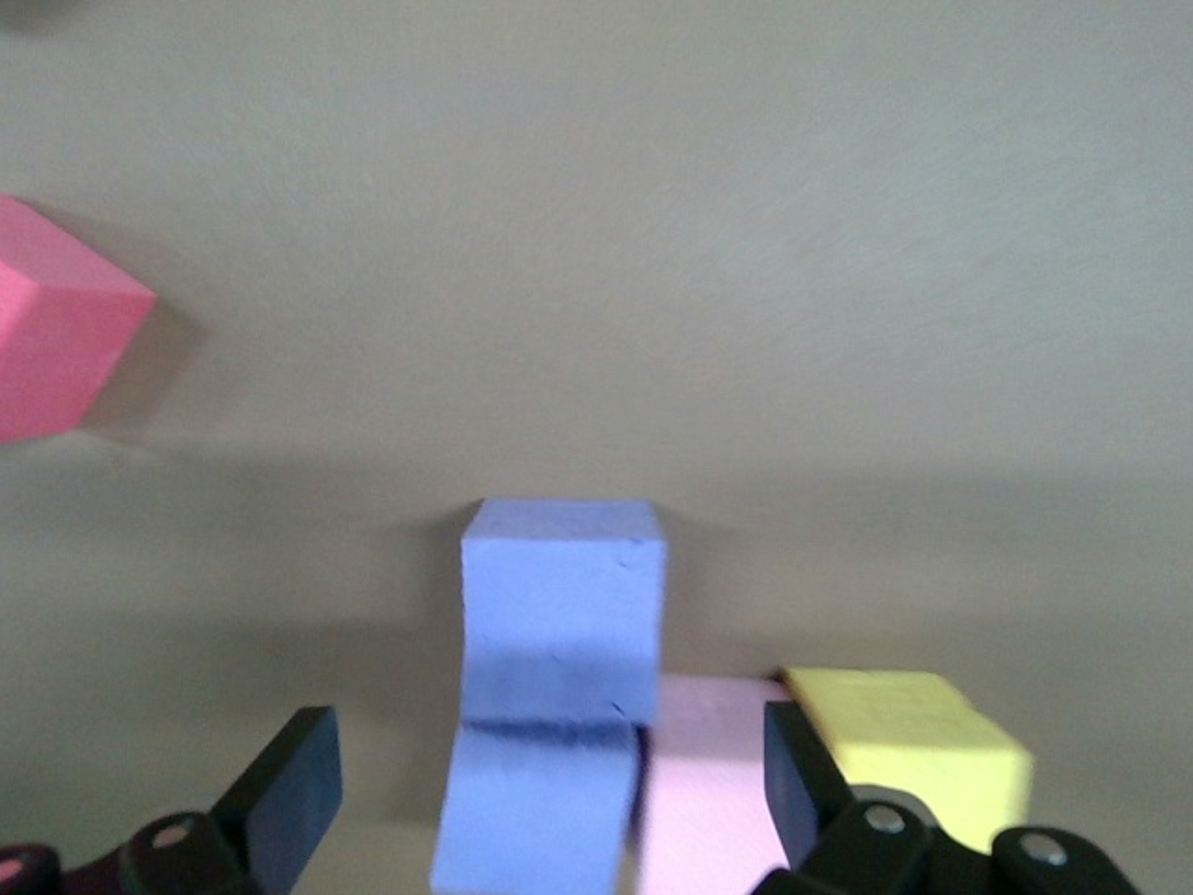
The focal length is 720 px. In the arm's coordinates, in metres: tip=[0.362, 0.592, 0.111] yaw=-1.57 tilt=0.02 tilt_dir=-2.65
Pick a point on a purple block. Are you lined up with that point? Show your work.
Purple block: pixel (560, 633)
Spot straight below the gripper: (561, 621)
Gap right in the image ~ 0.000 m
Gap up in the image ~ -0.004 m
Image right, in the arm's axes = (cos(yaw), sin(yaw)) = (cos(-1.57), sin(-1.57)) = (0.001, -1.000)
Image up, in the arm's axes = (-sin(yaw), cos(yaw)) = (1.000, 0.001)
Move = gap right * image right + gap up * image up = 0.000 * (0.001, -1.000) + (-0.004) * (1.000, 0.001) = (-0.004, 0.000) m
New position = tip + move = (0.362, 0.592) + (-0.004, 0.000) = (0.358, 0.592) m
Length of the move = sqrt((-0.004)**2 + 0.000**2) = 0.004 m
Lined up (within 0.02 m)? 0.004 < 0.02, so yes
